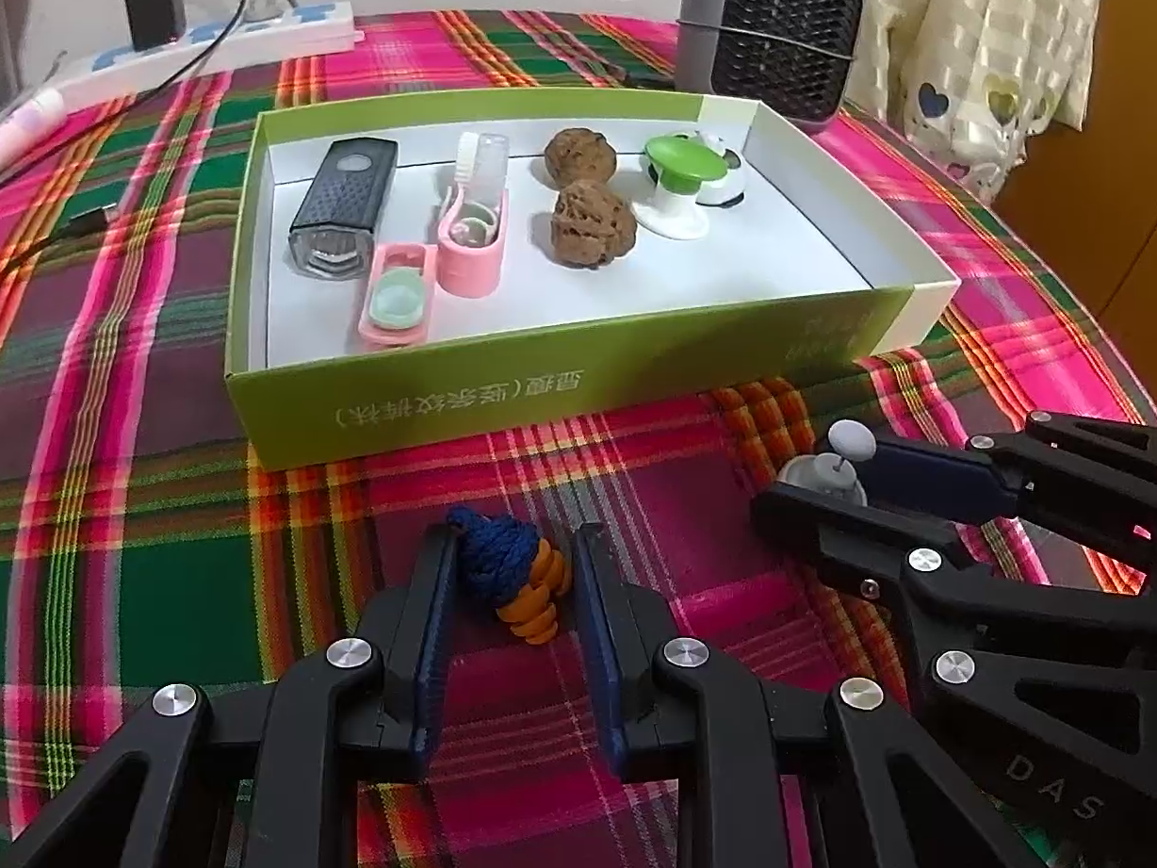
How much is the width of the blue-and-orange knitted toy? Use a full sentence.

The blue-and-orange knitted toy measures 1.7 cm across.

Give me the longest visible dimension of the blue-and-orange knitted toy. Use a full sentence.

End to end, the blue-and-orange knitted toy spans about 3.1 cm.

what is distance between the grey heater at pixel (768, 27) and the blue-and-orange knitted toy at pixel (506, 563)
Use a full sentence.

The vector from the grey heater at pixel (768, 27) to the blue-and-orange knitted toy at pixel (506, 563) has a length of 31.4 cm.

